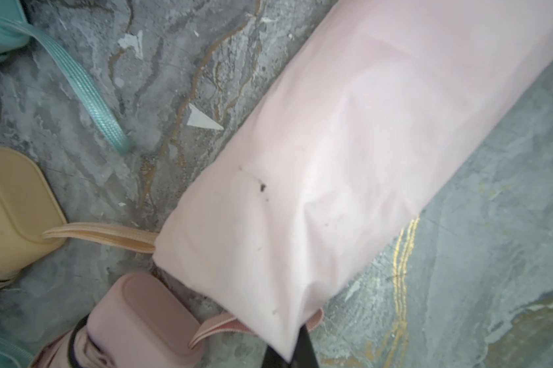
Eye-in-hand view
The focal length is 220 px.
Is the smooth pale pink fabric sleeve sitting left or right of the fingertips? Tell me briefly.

The smooth pale pink fabric sleeve? right.

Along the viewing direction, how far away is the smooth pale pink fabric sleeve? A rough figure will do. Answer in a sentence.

I'd say 79 mm.

